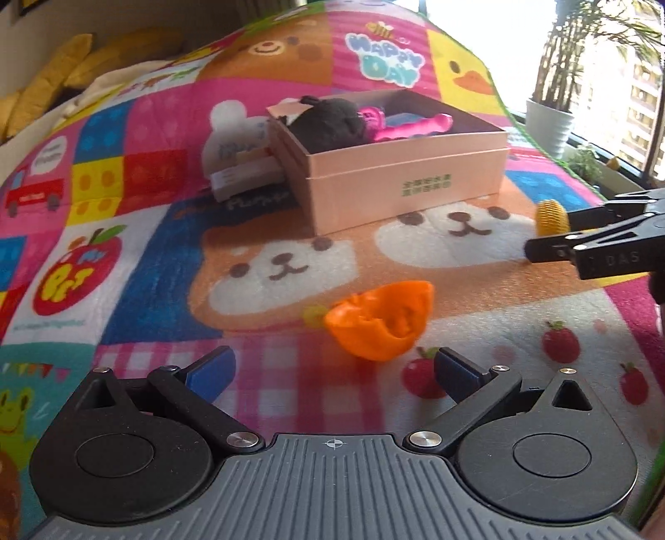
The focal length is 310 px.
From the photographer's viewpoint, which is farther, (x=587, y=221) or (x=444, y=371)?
(x=587, y=221)

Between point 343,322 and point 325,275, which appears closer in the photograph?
point 343,322

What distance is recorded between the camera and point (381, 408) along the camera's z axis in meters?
0.14

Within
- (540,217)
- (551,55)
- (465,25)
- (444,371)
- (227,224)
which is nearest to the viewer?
(444,371)

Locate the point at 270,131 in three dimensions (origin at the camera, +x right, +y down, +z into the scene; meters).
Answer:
(-0.072, -0.166, 0.327)

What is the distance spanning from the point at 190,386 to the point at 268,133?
33.5 cm

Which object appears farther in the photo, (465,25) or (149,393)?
(465,25)

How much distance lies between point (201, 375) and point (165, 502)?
2.65 inches

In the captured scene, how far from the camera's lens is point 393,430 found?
13.0 cm

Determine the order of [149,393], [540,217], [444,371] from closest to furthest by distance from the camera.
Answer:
[149,393] → [444,371] → [540,217]

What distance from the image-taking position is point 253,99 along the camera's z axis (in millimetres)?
357

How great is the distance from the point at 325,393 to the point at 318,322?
0.05 m

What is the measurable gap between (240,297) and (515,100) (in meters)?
2.44

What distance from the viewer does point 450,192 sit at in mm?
260

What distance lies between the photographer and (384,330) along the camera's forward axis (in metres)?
0.14

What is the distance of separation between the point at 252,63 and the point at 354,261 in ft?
1.10

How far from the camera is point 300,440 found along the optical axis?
6.2cm

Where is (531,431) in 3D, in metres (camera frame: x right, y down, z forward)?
(0.047, 0.037, 0.056)

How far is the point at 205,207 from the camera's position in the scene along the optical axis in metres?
0.30

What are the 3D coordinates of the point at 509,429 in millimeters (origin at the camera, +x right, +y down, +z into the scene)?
(41, 36, 58)

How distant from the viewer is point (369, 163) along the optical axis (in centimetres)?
21.7

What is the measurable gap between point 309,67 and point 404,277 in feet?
1.16

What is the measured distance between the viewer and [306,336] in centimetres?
17.7
